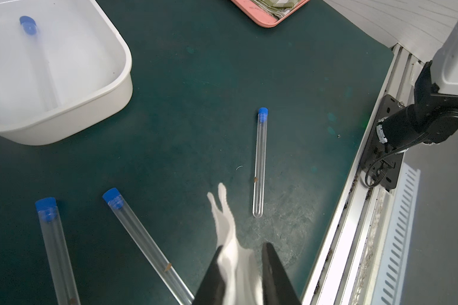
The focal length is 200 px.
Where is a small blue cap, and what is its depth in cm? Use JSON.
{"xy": [45, 206], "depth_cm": 20.9}
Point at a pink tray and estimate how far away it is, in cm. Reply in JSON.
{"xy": [264, 20], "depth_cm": 41.4}
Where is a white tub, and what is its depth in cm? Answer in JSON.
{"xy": [83, 46], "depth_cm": 29.3}
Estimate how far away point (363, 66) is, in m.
0.462
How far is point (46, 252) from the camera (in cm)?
20.2
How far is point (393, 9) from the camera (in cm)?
50.1
